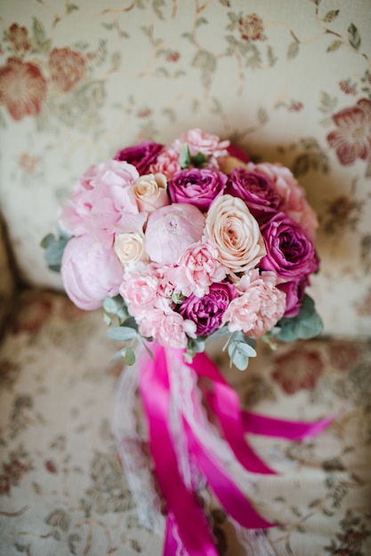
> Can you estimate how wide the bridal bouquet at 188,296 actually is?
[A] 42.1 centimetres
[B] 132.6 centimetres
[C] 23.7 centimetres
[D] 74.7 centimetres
[C] 23.7 centimetres
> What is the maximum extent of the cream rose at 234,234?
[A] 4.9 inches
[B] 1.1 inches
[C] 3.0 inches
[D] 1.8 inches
[C] 3.0 inches
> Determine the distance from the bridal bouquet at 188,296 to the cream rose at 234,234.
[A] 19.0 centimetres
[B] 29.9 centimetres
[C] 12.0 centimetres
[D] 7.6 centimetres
[D] 7.6 centimetres
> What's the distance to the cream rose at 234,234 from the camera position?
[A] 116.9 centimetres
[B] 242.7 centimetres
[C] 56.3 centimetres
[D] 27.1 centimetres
[C] 56.3 centimetres
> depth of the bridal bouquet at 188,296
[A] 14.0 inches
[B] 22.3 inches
[B] 22.3 inches
